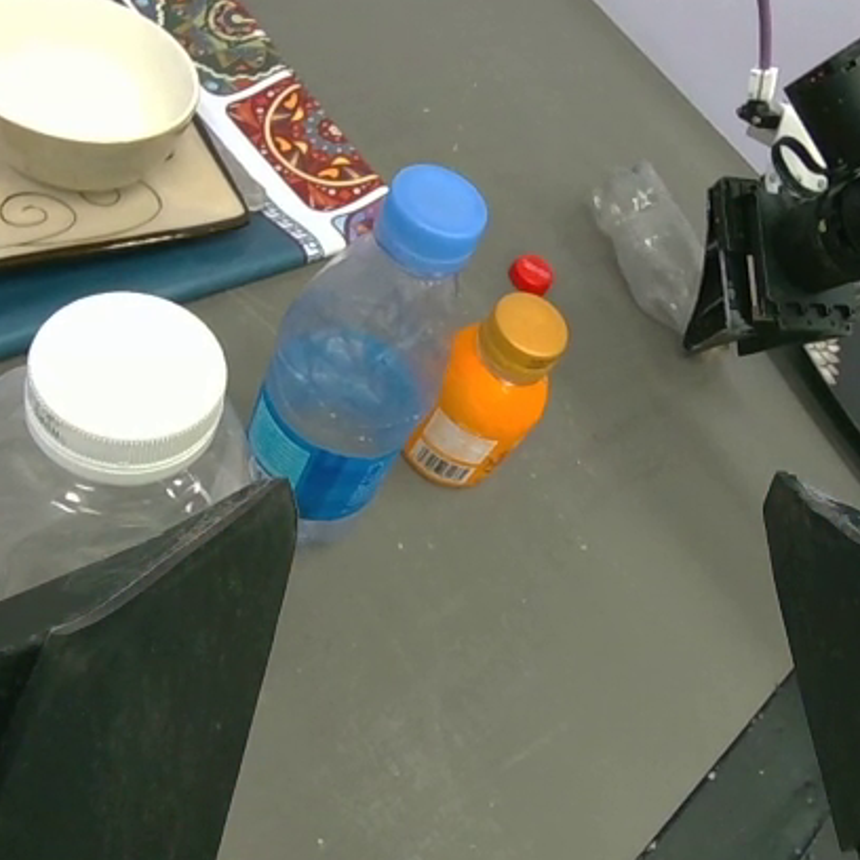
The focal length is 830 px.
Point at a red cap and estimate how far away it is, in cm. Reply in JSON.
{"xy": [532, 272], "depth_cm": 57.5}
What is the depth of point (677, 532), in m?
0.520
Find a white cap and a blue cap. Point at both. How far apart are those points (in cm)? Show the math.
White cap: at (127, 374), depth ≈ 17.3 cm
Blue cap: at (433, 222), depth ≈ 25.1 cm
Difference in the image plane ≈ 7.4 cm
Depth difference = 25.1 - 17.3 = 7.8 cm
Straight-line distance = sqrt(difference in the image plane^2 + depth difference^2) = sqrt(7.4^2 + 7.8^2) = 10.8 cm
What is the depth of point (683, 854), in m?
0.405
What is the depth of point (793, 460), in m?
0.603
